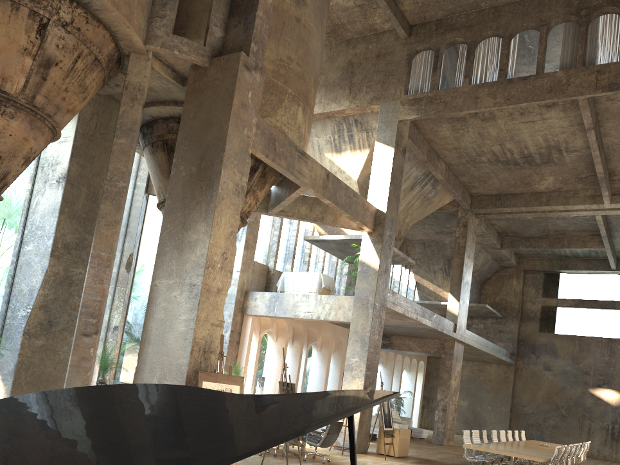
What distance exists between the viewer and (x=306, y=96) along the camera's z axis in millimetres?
12523

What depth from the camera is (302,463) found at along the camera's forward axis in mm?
10608

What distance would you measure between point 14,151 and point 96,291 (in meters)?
2.33

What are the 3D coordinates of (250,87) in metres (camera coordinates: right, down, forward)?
(-0.94, -2.26, 9.35)

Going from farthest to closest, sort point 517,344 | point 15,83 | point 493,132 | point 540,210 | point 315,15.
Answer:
point 517,344
point 540,210
point 493,132
point 315,15
point 15,83

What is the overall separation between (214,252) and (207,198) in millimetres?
840

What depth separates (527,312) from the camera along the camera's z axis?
28.3 m

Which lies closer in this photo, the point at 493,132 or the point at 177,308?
the point at 177,308

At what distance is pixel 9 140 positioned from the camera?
8.39m

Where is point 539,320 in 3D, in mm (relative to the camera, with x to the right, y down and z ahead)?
(11515, 4383, 27918)

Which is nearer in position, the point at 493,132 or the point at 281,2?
the point at 281,2

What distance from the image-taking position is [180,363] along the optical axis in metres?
8.04

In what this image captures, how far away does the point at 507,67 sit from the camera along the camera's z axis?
47.9 feet

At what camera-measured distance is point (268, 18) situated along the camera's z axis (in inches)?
386

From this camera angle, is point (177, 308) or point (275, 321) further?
point (275, 321)

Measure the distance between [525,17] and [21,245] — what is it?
12570 mm

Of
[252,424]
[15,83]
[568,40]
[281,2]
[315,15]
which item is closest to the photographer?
[252,424]

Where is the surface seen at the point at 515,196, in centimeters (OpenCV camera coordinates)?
(746, -127, 2079)

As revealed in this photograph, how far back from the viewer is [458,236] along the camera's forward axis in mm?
21467

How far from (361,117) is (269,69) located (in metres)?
5.66

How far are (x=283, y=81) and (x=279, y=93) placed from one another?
280 millimetres

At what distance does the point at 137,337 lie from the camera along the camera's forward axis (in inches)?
2082

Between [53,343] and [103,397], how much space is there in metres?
9.50
